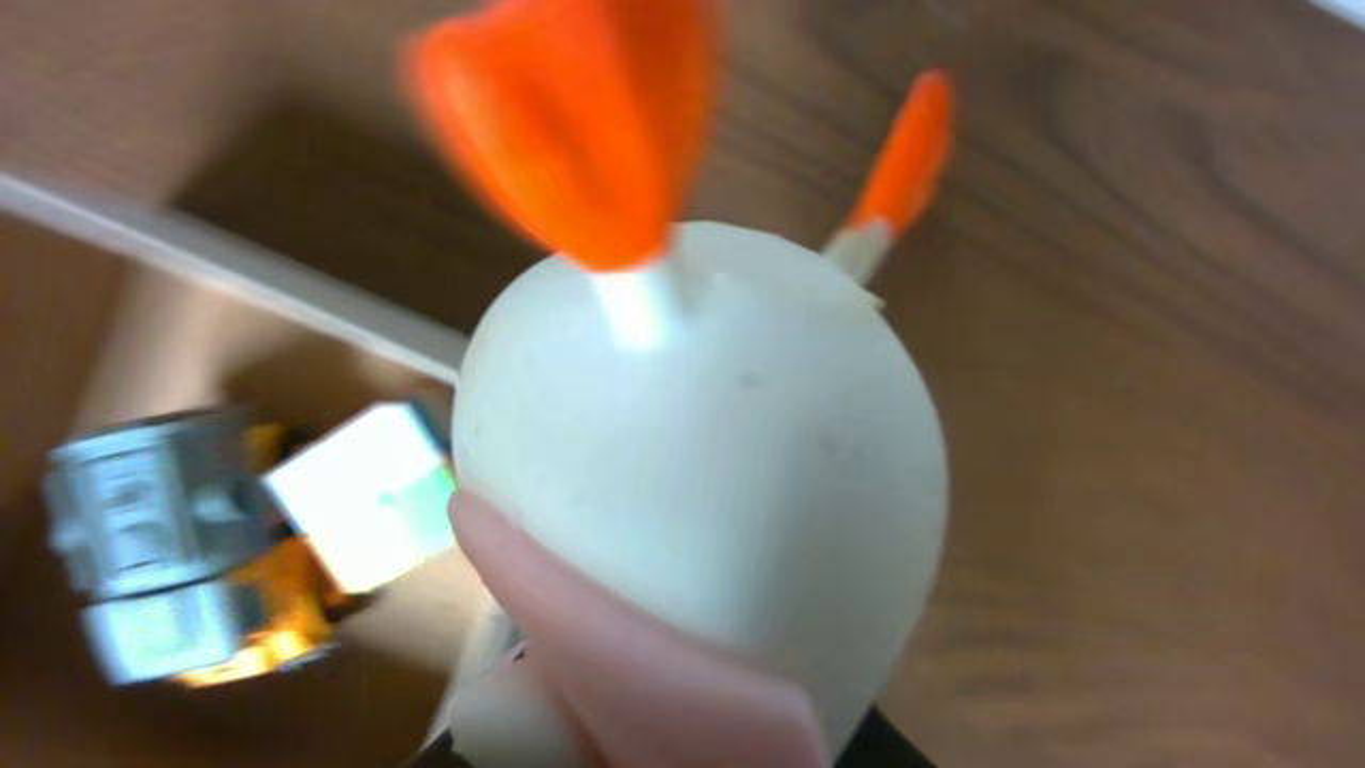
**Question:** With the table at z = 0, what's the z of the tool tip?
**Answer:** 0.196 m

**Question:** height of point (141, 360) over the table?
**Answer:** 0.000 m

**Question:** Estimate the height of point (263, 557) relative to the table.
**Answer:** 0.047 m

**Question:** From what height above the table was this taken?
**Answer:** 0.288 m

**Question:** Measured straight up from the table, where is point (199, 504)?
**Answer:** 0.062 m

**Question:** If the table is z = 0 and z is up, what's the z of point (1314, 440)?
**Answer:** 0.000 m

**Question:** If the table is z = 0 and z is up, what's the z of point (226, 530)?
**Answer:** 0.058 m

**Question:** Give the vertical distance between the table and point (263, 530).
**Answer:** 0.045 m

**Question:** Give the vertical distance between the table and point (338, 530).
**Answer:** 0.058 m

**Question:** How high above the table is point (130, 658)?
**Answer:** 0.070 m

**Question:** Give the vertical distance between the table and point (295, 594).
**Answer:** 0.038 m

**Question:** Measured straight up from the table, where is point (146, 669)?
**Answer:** 0.069 m

